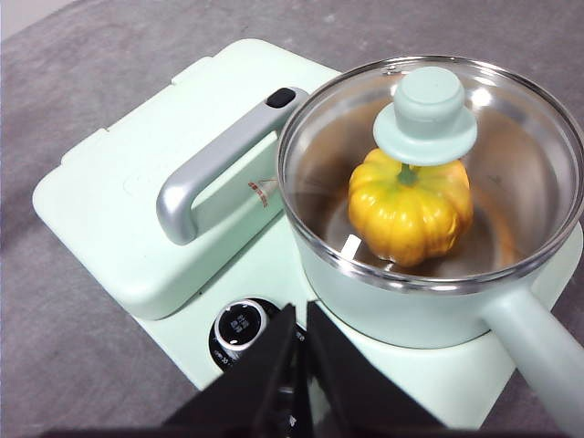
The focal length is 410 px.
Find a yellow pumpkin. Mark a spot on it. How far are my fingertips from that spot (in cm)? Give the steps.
Where the fingertips would meet: at (302, 316), depth ≈ 12.3 cm
Yellow pumpkin: at (411, 212), depth ≈ 24.9 cm
Forward = object depth - fingertip depth = 24.9 - 12.3 = 12.6 cm
Right of the fingertips ≈ 6.7 cm
Down from the fingertips ≈ -3.3 cm
Straight-line distance = √(forward² + right² + down²) = √(12.6² + 6.7² + (-3.3)²) = 14.6 cm
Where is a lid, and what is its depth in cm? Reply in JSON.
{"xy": [522, 164], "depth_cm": 23.7}
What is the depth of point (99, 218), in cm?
29.9
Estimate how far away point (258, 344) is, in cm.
9.4
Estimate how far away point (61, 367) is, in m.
0.330
